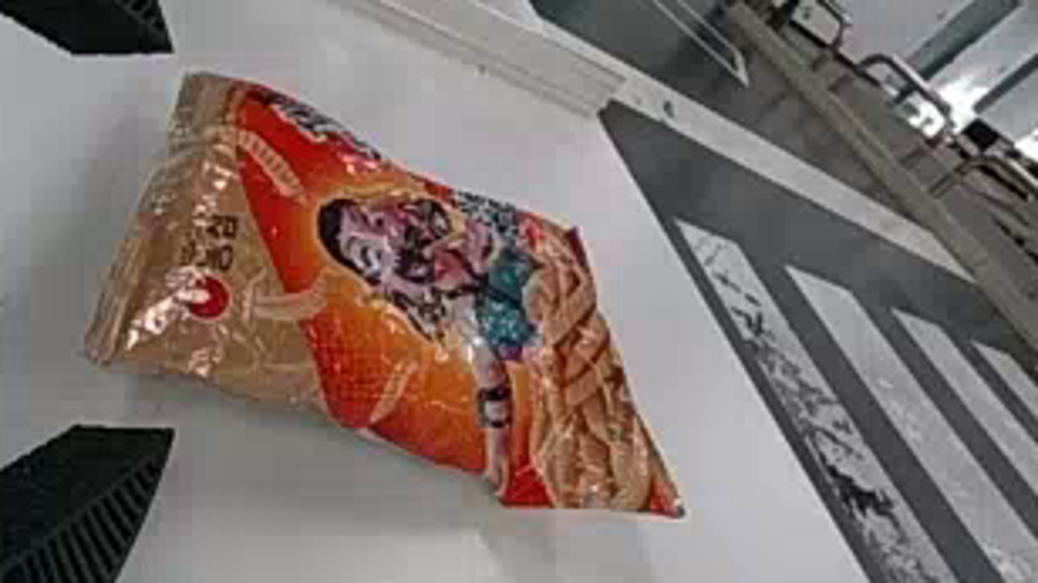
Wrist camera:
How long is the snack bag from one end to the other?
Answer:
My estimate is 19.8 centimeters.
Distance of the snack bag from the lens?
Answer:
Its depth is about 24.1 centimeters.
